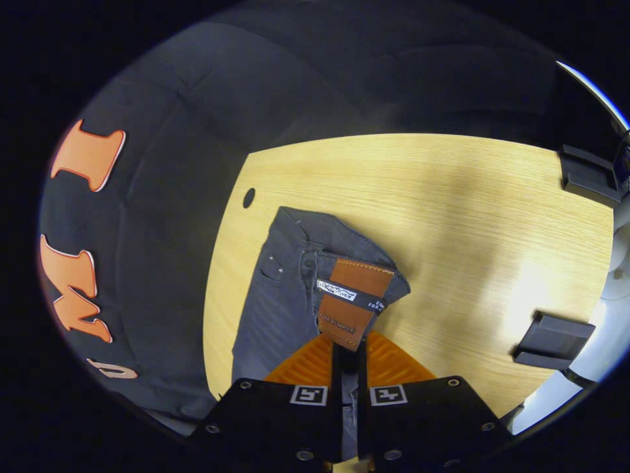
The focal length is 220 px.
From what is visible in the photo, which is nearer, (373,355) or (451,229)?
(373,355)

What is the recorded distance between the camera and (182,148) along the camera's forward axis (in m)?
0.40

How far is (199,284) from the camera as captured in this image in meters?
0.55

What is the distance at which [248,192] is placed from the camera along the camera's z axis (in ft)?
1.62

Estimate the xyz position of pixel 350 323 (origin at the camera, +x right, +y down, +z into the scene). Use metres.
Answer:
(0.021, 0.062, 0.121)

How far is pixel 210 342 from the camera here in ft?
1.71

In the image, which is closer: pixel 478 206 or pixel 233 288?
pixel 478 206

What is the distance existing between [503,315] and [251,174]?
589 millimetres

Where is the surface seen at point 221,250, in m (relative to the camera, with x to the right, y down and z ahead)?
(-0.251, 0.040, 0.521)

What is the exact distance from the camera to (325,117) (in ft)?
1.80

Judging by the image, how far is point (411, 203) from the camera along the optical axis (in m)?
0.23

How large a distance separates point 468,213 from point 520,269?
8.8 cm

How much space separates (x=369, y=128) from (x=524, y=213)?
60.9 cm

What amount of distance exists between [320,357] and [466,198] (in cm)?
21.9

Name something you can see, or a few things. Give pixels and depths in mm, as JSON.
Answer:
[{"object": "jeans", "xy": [281, 289], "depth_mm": 309}]

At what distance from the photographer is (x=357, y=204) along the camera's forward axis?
274 mm

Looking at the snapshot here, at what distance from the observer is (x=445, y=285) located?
17.6 centimetres

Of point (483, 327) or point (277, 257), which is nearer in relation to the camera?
point (483, 327)
